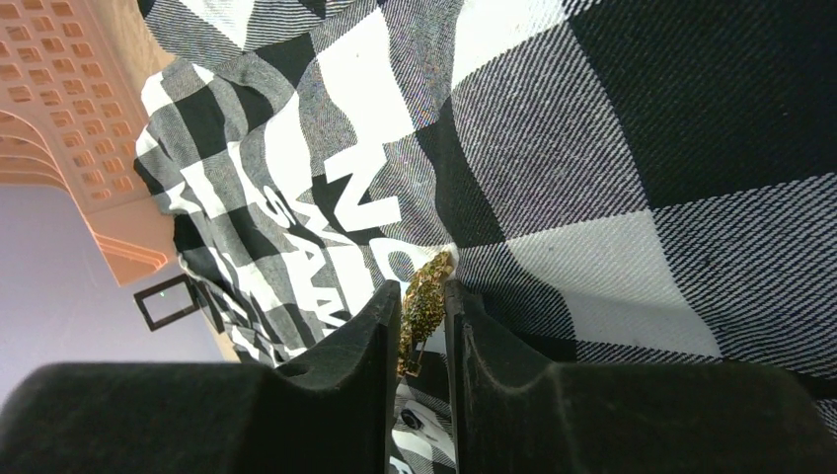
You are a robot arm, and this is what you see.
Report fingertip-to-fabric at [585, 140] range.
7.8 cm
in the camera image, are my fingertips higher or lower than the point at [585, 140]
lower
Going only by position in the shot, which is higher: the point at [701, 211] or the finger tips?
the point at [701, 211]
